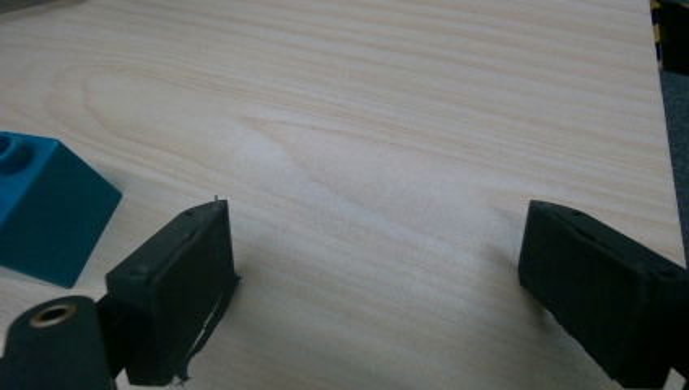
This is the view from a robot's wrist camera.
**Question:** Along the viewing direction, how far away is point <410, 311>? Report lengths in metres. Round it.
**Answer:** Point <410, 311> is at a depth of 0.10 m.

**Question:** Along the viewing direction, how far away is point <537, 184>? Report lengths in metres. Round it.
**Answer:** Point <537, 184> is at a depth of 0.11 m.

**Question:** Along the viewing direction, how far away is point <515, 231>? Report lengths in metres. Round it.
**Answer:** Point <515, 231> is at a depth of 0.11 m.

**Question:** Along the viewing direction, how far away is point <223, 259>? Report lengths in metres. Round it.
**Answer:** Point <223, 259> is at a depth of 0.08 m.

